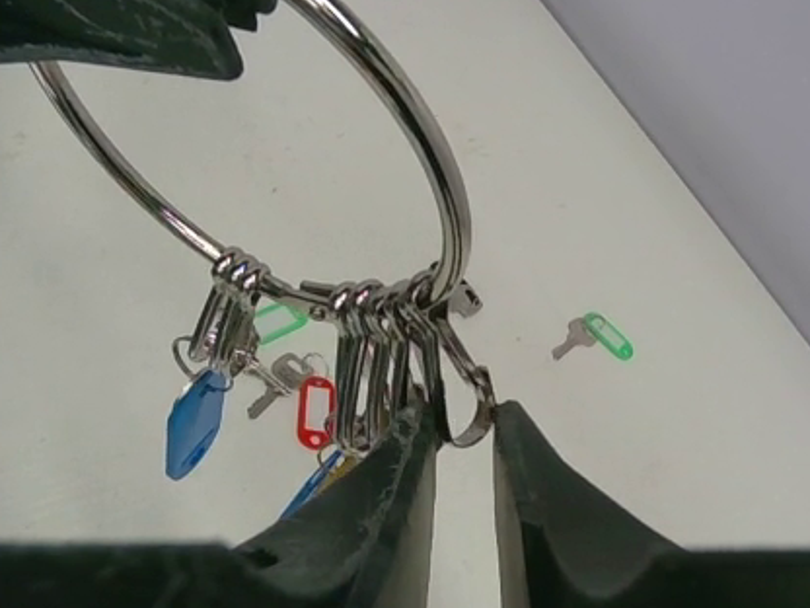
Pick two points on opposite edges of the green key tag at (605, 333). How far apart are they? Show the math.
True size ≈ 4.8 cm
Opposite edges: (587, 315), (630, 357)
Size in the image = √((630 - 587)² + (357 - 315)²) = 60 px
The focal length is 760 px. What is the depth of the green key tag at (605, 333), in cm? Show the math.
Depth = focal length × true size / size in the image = 760 × 4.8 / 60 = 60.8 cm
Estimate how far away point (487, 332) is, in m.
0.557
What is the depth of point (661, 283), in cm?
67.3
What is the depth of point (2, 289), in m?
0.428
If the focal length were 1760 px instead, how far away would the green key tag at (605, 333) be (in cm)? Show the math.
Depth = focal length × true size / size in the image = 1760 × 4.8 / 60 = 140.8 cm
